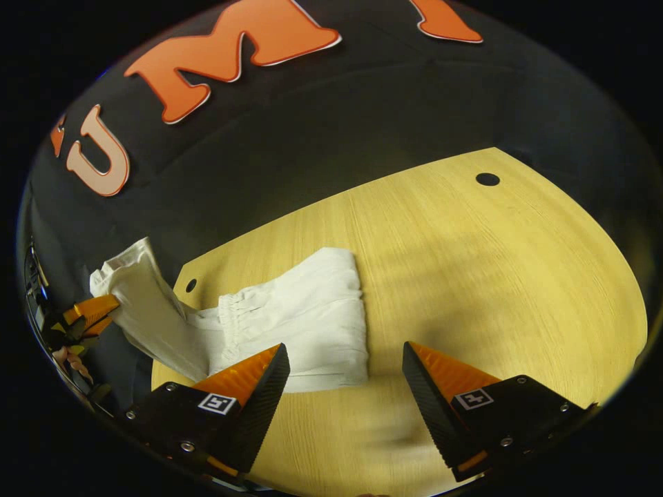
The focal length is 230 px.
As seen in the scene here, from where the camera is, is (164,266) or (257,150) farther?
(164,266)

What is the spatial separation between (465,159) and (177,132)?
0.67m

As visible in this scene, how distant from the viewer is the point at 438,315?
256 mm

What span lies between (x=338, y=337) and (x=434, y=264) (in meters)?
0.19

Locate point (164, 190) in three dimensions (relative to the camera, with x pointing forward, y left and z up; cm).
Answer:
(43.6, 43.3, 17.2)

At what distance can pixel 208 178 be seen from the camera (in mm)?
441

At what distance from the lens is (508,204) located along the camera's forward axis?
1.023 ft

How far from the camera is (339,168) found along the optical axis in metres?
0.48

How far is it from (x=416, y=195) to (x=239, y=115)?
405 millimetres

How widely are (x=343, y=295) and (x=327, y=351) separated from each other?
0.09 metres

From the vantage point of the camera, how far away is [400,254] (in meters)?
0.35

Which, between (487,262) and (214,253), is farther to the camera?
(214,253)

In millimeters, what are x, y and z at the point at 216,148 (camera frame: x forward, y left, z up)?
(379, 245, 240)

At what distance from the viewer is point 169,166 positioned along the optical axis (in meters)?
0.38

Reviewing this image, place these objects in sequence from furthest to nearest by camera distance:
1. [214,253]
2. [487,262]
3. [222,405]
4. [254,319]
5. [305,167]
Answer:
[214,253] → [305,167] → [254,319] → [487,262] → [222,405]

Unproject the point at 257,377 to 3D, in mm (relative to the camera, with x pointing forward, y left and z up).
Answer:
(100, 43, -82)

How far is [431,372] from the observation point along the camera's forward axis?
9.5 centimetres

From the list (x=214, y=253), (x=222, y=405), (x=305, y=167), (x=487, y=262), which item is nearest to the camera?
(x=222, y=405)

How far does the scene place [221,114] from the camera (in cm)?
31.3

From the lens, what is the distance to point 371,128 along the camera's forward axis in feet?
1.28

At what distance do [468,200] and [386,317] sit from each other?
296mm

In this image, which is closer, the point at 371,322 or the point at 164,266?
the point at 371,322

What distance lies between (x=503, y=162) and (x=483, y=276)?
1.222ft
